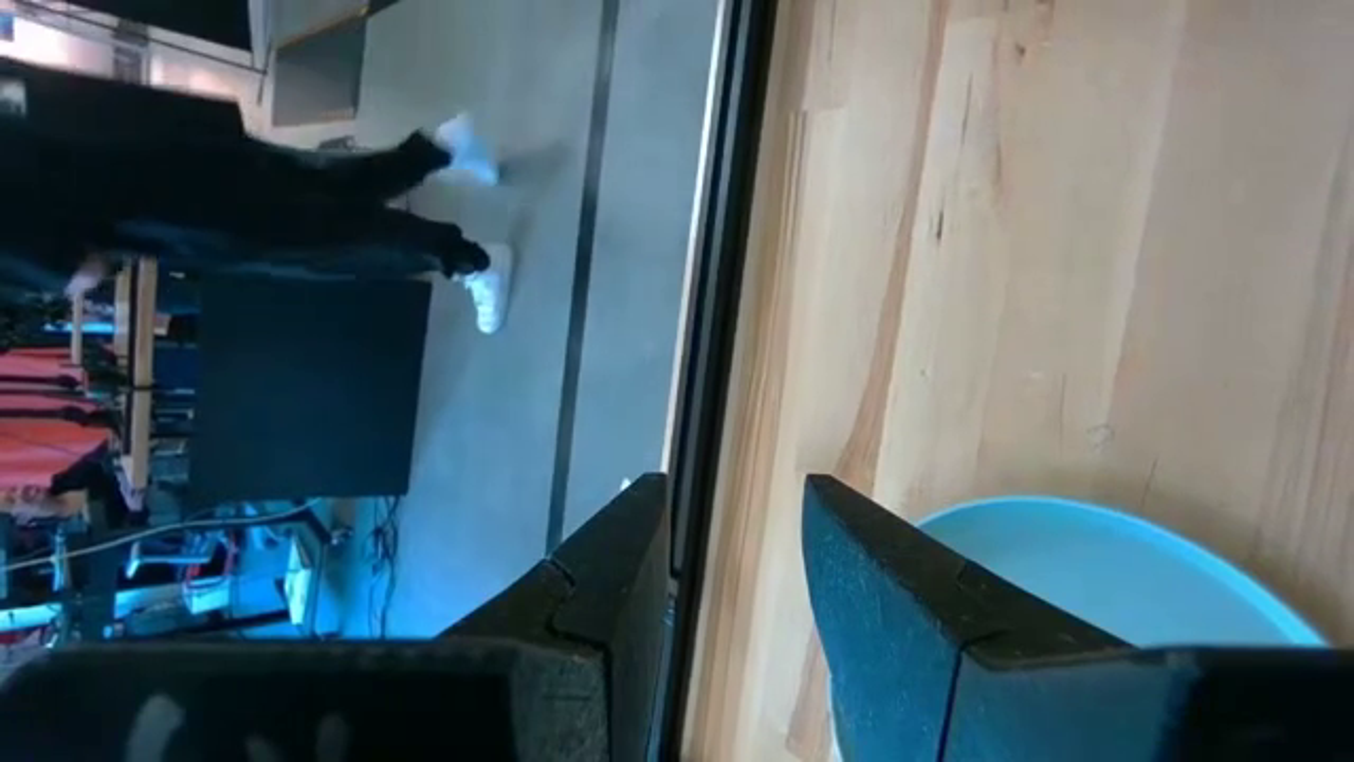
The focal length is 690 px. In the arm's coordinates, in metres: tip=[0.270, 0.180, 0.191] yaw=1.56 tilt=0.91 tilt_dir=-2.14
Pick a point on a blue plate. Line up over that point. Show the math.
Blue plate: at (1115, 570)
Going straight down, the gripper lands at: (1126, 470)
Error right in the picture ≈ -0.004 m
Error up in the picture ≈ -0.035 m
Picture right, in the arm's axes = (cos(yaw), sin(yaw)) = (cos(1.56), sin(1.56)) = (0.011, 1.000)
Picture up, in the arm's axes = (-sin(yaw), cos(yaw)) = (-1.000, 0.011)
Move = error right × picture right + error up × picture up = -0.004 × (0.011, 1.000) + (-0.035) × (-1.000, 0.011) = (0.035, -0.004) m
Target = tip + move = (0.270, 0.180) + (0.035, -0.004) = (0.305, 0.176) m
Length of the move = √(0.035² + (-0.004)²) = 0.035 m
Lined up before moving (within 0.02 m)? 0.035 ≥ 0.02, so no
